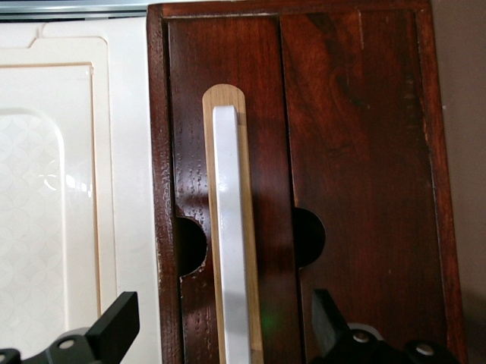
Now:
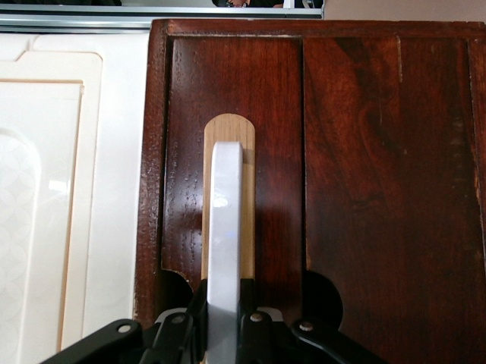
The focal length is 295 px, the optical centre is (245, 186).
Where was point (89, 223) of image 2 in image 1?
[111, 184]
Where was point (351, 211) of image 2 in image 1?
[328, 157]
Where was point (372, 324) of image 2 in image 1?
[348, 245]
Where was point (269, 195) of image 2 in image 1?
[260, 149]
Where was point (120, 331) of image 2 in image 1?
on the gripper
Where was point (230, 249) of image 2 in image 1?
[234, 189]
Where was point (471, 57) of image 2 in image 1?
[417, 25]
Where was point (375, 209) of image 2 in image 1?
[346, 155]
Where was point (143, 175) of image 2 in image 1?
[153, 141]
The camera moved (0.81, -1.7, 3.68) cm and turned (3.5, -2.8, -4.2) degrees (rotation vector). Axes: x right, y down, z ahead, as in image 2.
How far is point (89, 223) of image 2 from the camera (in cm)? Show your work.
In image 1: (111, 184)
Lens distortion: small
With the camera's turn undone = (111, 184) rotated by (-3.5, 2.8, 4.2) degrees = (128, 193)
Shift in x = 128 - 89 = 39 px
Pixels from centre = 128 - 245 = -117 px
Depth = (focal length * move right - pixels from centre * move ahead) / shift = (295 * 0.81 - (-117) * 3.68) / 39 = (238.95 - (-430.56)) / 39 = 669.51 / 39 = 17.2 cm
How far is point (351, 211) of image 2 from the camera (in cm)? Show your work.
In image 1: (328, 157)
Lens distortion: small
With the camera's turn undone = (328, 157) rotated by (-3.5, 2.8, 4.2) degrees = (345, 182)
Shift in y = 182 - 211 = -29 px
Pixels from centre = 182 - 186 = -4 px
Depth = (focal length * move down - pixels from centre * move ahead) / shift = (295 * (-1.7) - (-4) * 3.68) / (-29) = (-501.5 - (-14.72)) / (-29) = -486.78 / (-29) = 16.8 cm
